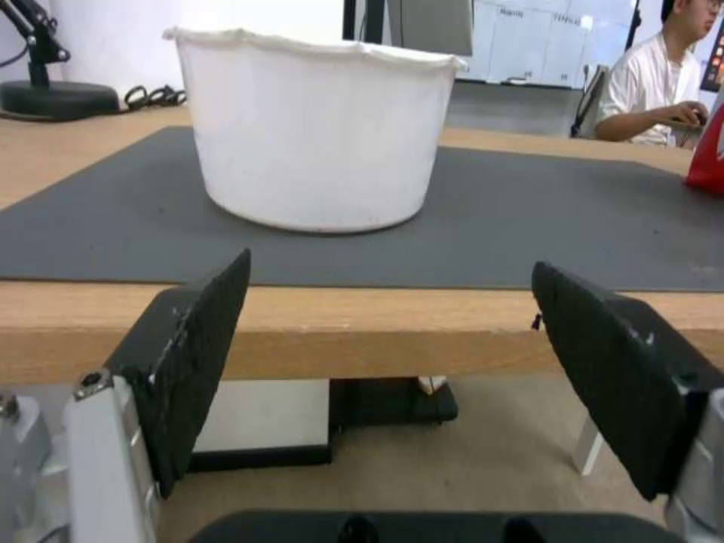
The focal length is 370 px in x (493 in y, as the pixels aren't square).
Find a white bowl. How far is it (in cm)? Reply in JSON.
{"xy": [317, 134], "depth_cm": 23.8}
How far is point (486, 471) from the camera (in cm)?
111.7
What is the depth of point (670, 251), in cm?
33.1
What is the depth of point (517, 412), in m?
1.324
